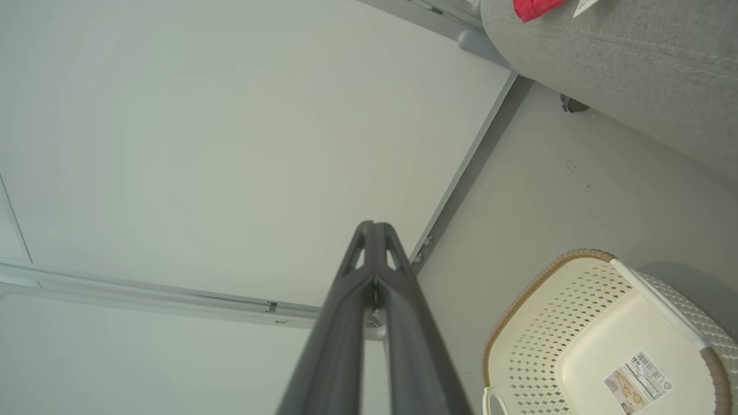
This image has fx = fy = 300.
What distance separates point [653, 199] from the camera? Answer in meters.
0.444 meters.
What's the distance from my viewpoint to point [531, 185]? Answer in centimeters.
68.0 centimeters.
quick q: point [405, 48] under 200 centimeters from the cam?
Yep.
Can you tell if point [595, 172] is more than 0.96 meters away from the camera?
Nope.
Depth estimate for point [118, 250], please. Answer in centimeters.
88.5 centimeters.
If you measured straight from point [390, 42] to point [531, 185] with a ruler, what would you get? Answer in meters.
0.446 meters.
